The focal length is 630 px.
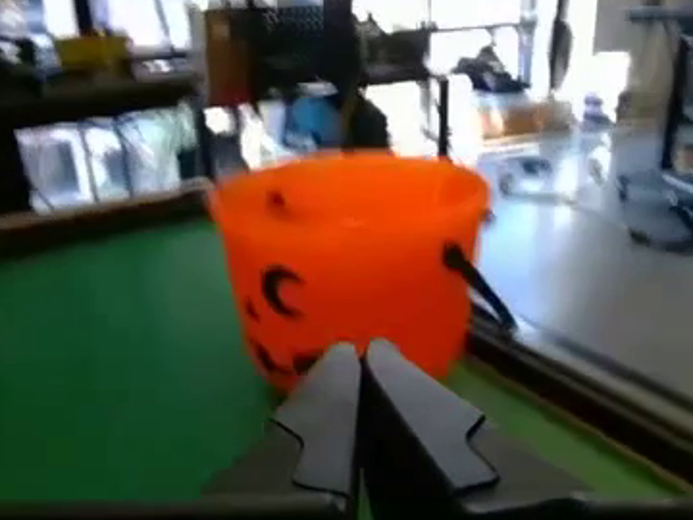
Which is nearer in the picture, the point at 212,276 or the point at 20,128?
the point at 212,276

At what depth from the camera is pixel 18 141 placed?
3.200 feet

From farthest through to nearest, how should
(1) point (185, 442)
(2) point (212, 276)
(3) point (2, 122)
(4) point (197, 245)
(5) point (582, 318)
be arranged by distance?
(5) point (582, 318)
(3) point (2, 122)
(4) point (197, 245)
(2) point (212, 276)
(1) point (185, 442)

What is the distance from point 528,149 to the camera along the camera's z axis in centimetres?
456.7

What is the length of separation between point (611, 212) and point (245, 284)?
11.876 feet

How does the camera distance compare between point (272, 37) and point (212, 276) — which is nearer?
point (212, 276)

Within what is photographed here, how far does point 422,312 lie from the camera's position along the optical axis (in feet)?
1.22

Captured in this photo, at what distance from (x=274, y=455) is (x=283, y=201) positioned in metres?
0.42

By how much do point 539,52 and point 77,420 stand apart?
14.603 ft

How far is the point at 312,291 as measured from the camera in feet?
1.15

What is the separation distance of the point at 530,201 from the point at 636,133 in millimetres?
1370

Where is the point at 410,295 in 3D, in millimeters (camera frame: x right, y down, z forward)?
(36, 20, 361)

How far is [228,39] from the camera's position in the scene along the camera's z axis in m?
2.66

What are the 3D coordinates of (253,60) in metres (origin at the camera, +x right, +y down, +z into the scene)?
(-0.403, -0.854, 2.653)

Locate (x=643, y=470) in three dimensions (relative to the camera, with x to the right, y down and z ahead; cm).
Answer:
(16.0, 11.4, 34.7)

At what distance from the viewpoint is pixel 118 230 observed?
2.513 ft

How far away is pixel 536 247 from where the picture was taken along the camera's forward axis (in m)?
3.20

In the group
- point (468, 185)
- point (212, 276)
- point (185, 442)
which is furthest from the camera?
point (212, 276)

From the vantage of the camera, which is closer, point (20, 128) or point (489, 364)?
point (489, 364)

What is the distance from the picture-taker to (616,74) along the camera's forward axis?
14.708ft

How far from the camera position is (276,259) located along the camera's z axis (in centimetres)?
34.9

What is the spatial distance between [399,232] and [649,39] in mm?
4642

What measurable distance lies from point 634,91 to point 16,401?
4842 mm
